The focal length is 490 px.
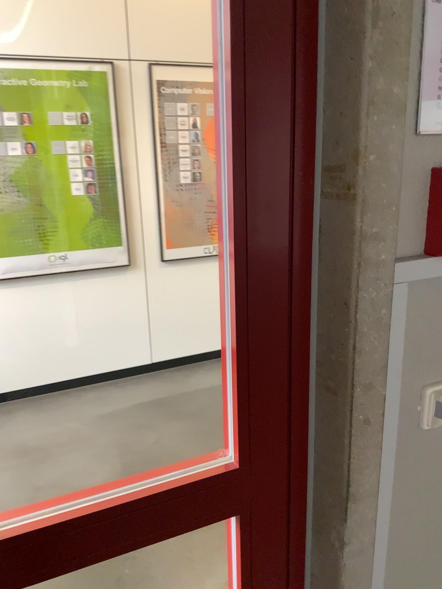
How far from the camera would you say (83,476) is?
2.51 m

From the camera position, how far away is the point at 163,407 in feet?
10.6

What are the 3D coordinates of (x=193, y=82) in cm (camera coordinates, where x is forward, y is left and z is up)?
(329, 18, 138)

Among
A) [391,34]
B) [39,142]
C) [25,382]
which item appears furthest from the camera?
[25,382]

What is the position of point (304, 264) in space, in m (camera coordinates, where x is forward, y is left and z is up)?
(0.75, -0.13, 0.04)

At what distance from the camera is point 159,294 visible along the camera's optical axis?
11.7 feet

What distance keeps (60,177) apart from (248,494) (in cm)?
272

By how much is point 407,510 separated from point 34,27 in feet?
10.2

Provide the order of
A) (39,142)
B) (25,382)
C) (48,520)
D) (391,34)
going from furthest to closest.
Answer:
1. (25,382)
2. (39,142)
3. (48,520)
4. (391,34)

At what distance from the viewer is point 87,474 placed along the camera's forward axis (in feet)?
8.32

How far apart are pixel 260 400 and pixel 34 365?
2.90 m

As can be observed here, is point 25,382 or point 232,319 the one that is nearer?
point 232,319

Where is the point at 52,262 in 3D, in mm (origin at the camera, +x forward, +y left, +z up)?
(3188, 1086, 167)

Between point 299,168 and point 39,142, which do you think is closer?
point 299,168

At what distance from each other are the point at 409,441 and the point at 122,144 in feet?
9.12

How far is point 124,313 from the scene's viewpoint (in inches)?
138

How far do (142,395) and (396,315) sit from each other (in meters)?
2.79

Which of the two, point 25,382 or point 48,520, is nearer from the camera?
point 48,520

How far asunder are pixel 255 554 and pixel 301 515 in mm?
105

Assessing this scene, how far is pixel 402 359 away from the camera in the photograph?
0.83m

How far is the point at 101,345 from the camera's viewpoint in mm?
3504

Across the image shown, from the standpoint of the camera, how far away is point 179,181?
11.2ft

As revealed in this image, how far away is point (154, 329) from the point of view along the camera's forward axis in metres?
3.63
